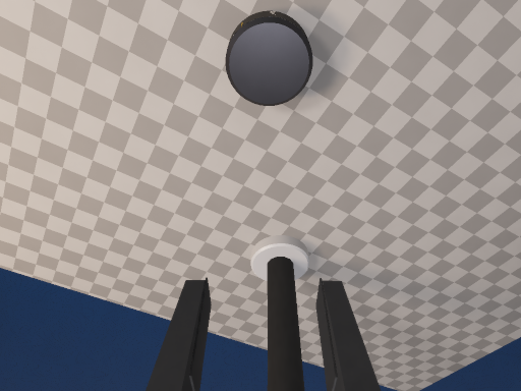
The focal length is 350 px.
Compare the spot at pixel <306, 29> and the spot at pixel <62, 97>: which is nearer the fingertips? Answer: spot at pixel <306, 29>
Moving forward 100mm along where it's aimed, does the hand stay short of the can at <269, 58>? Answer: Yep
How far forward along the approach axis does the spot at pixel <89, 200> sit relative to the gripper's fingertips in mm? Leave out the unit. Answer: 307
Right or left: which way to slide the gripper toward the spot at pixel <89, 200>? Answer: left
